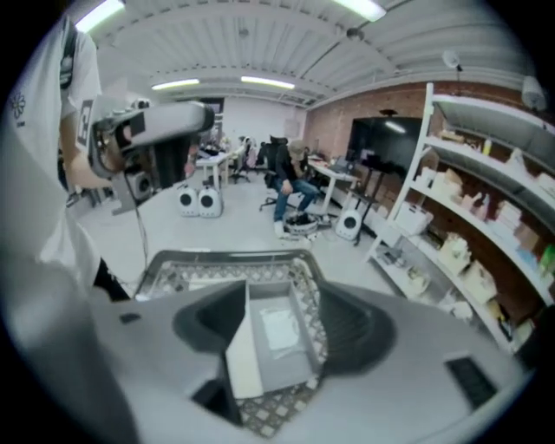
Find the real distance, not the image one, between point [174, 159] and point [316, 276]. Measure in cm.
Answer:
approximately 51.1 centimeters
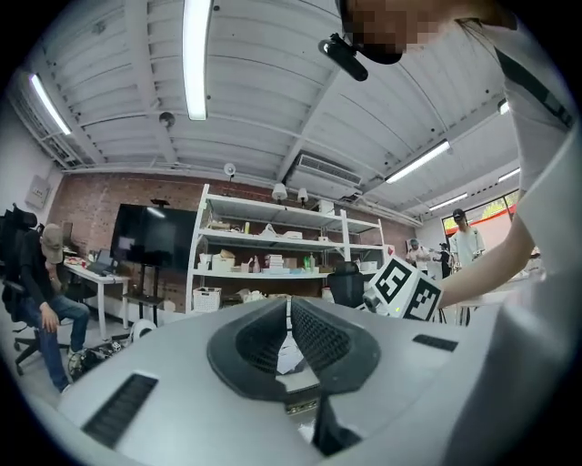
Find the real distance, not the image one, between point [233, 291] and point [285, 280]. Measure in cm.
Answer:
approximately 78.6 centimeters
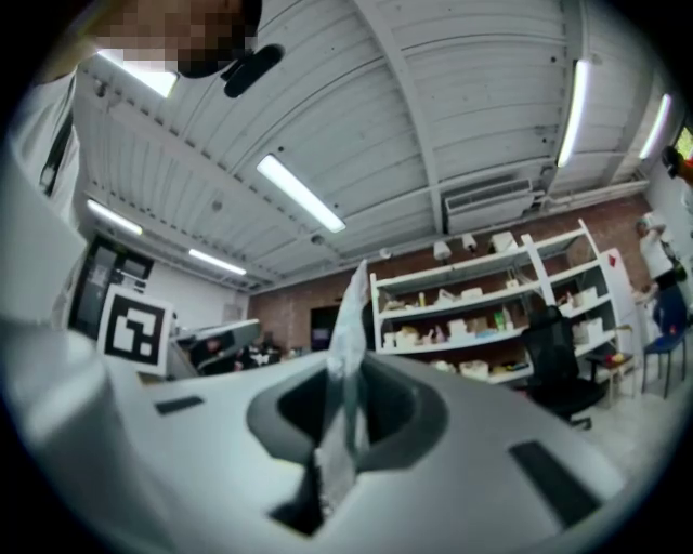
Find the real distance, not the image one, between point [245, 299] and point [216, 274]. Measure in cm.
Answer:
approximately 135.0 centimeters
